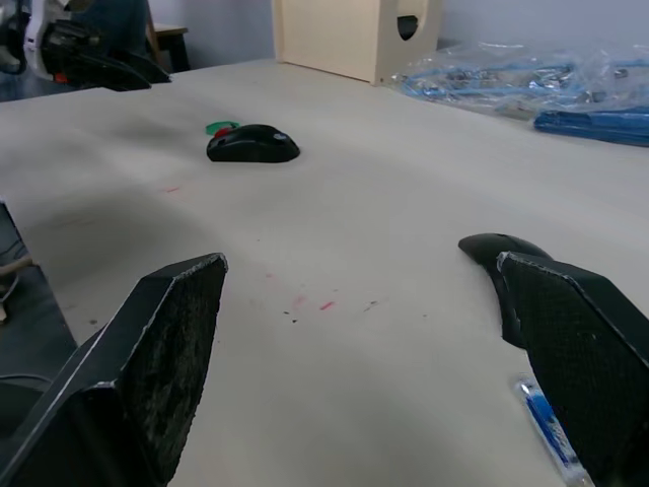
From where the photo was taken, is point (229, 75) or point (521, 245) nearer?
point (521, 245)

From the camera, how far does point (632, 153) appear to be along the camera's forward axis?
1.539 ft

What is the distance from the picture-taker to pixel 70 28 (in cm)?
38.5

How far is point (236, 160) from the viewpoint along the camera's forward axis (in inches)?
17.96

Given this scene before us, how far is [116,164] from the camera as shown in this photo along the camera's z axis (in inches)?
17.99

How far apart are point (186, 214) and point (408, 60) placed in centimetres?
56.6

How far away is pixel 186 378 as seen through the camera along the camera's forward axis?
0.246 ft

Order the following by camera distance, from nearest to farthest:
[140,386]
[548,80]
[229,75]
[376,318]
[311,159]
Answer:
[140,386] → [376,318] → [311,159] → [548,80] → [229,75]

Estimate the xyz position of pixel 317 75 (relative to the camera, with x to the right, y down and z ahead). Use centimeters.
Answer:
(-0.7, -33.1, 80.3)

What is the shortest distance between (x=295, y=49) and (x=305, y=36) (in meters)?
0.047

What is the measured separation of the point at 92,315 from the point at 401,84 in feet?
2.022

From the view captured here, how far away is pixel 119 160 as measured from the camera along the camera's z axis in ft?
1.525

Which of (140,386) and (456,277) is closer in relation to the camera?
(140,386)

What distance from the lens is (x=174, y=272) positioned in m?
0.079

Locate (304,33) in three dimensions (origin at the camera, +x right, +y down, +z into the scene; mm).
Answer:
(-35, -422, 813)

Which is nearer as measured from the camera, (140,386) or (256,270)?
(140,386)

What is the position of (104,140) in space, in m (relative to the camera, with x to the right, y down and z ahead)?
(-0.287, -0.129, 0.520)

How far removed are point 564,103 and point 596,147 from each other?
73 millimetres

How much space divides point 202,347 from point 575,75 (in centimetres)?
65.2

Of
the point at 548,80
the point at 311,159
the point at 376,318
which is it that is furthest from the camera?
the point at 548,80

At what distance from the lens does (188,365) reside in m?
0.076

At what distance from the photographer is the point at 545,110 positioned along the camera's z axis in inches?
20.60

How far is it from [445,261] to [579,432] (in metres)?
0.235
